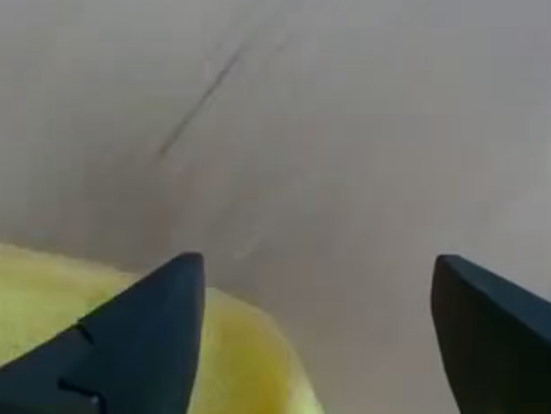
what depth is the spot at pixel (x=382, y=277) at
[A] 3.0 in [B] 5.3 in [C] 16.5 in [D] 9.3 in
B
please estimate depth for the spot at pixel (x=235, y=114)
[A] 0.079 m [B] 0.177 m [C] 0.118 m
C
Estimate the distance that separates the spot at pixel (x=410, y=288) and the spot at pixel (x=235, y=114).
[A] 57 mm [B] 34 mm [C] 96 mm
A
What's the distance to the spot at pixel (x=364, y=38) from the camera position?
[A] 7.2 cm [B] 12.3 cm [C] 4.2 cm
B
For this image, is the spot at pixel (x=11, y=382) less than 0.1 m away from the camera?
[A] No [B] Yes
B
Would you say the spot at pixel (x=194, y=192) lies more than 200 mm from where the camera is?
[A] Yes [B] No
B
